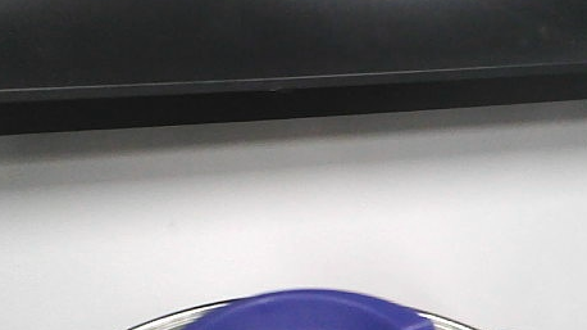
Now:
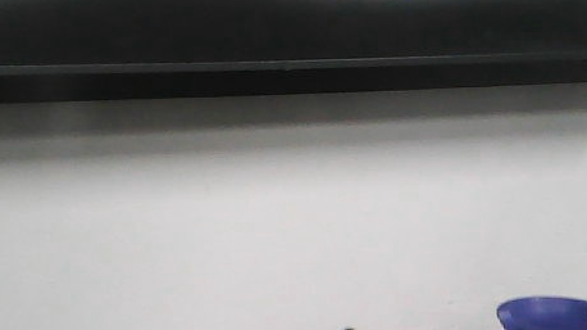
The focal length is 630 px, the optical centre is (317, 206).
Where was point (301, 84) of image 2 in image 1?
[294, 107]
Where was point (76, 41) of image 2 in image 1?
out of view
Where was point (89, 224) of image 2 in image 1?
[24, 270]
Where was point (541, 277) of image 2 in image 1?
[580, 315]
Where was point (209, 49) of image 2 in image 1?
[168, 61]
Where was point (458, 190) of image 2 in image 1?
[487, 217]
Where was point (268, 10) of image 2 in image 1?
[250, 2]
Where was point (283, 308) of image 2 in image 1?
out of view
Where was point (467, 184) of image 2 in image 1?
[499, 209]
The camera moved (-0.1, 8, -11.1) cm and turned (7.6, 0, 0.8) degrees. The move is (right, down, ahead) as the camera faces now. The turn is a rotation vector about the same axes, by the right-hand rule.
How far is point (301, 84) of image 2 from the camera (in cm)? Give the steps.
Same point in image 1: (294, 107)
Lens distortion: small
Corrected for the turn = (294, 107) rotated by (-7.6, 0, -0.8) degrees = (293, 192)
Parallax in y = 192 - 84 = 108 px
Pixels from centre = 192 - 206 = -14 px
Depth = (focal length * move down - pixels from centre * move ahead) / parallax = (630 * 8 - (-14) * (-11.1)) / 108 = (5040 - 155.4) / 108 = 4884.6 / 108 = 45.2 cm
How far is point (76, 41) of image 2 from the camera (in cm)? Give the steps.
Same point in image 1: out of view, so can't triangulate
Estimated depth ~ 42.6 cm
